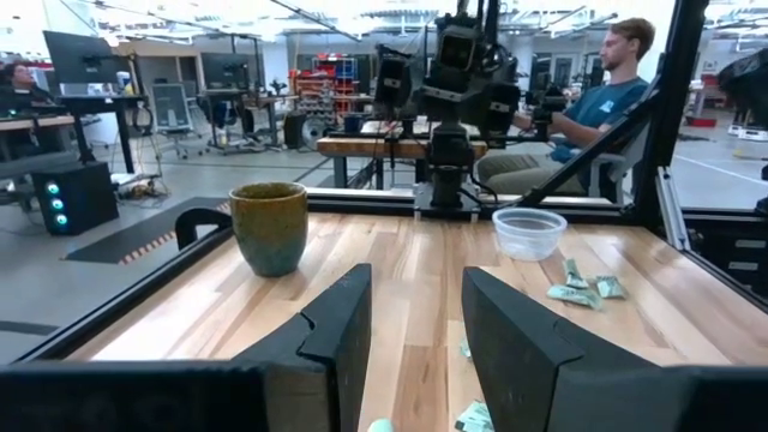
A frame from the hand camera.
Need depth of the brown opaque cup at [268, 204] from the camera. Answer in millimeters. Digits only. 485
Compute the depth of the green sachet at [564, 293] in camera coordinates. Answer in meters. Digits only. 0.484
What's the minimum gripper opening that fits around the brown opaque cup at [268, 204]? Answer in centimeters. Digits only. 9.4
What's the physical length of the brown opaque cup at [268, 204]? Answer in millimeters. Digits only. 133
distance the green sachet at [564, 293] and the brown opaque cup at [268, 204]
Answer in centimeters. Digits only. 38.7
